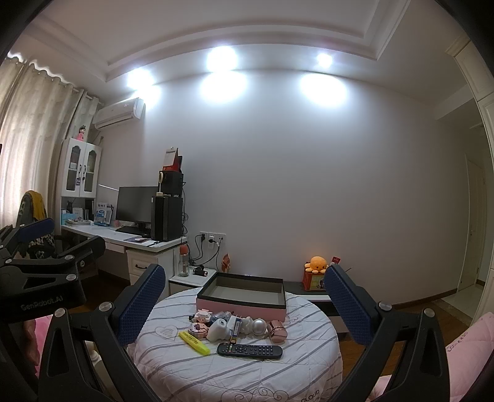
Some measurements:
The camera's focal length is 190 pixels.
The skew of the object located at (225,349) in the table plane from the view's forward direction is 87°.
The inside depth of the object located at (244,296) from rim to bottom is 2.0 inches.
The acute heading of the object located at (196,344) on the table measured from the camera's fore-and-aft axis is 54°.
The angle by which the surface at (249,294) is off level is 2°.
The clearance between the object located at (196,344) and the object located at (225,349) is 0.9 inches.
